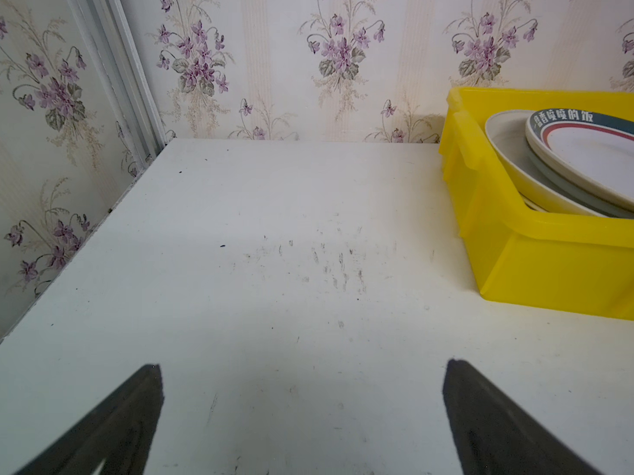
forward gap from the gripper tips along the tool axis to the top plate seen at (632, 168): 21 centimeters.
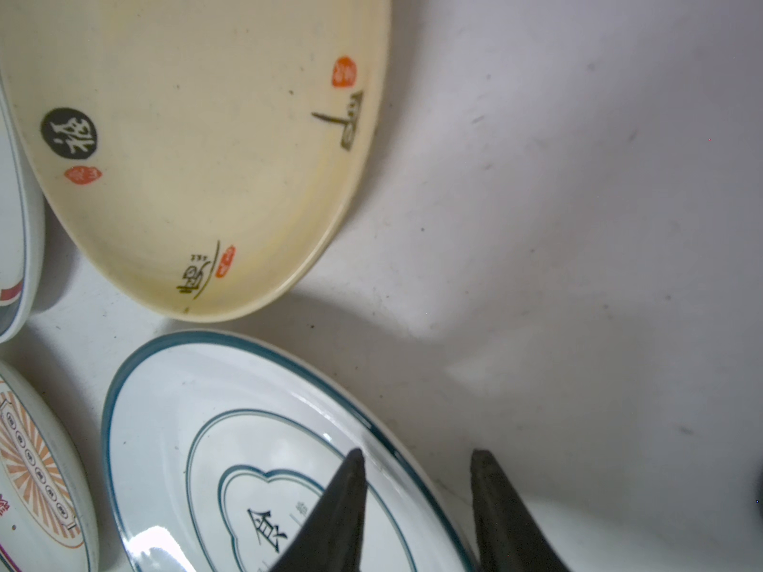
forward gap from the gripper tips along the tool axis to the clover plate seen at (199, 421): 3 centimeters.
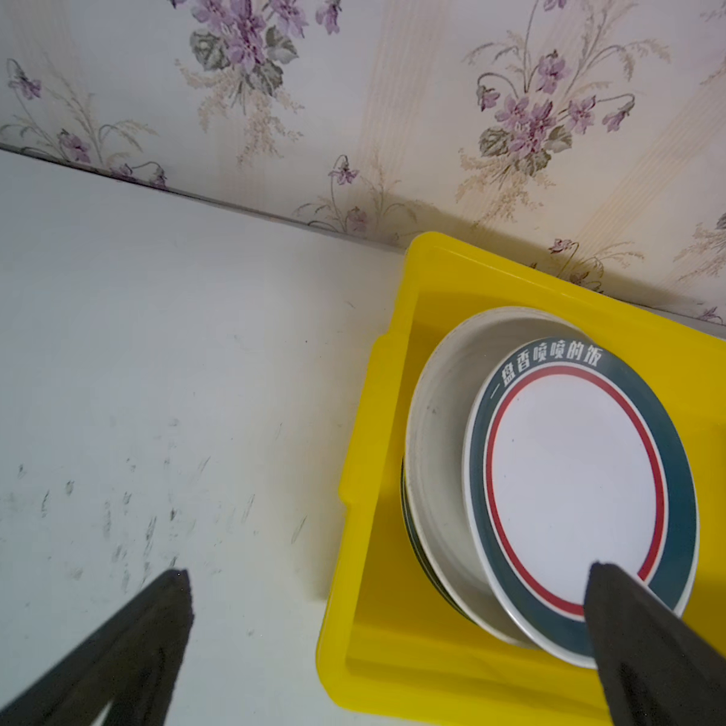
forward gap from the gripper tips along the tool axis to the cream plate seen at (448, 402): 16 centimeters.
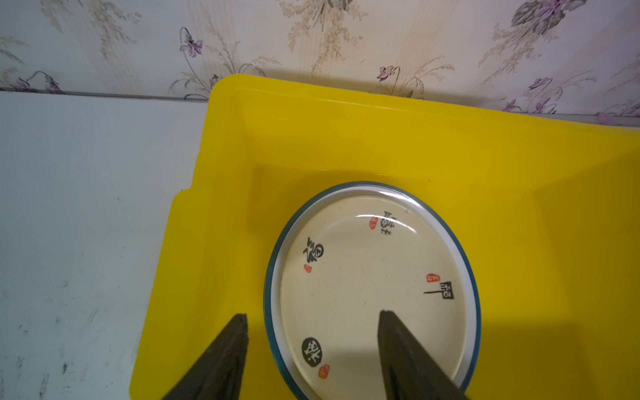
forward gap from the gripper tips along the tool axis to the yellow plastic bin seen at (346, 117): 12 centimeters.
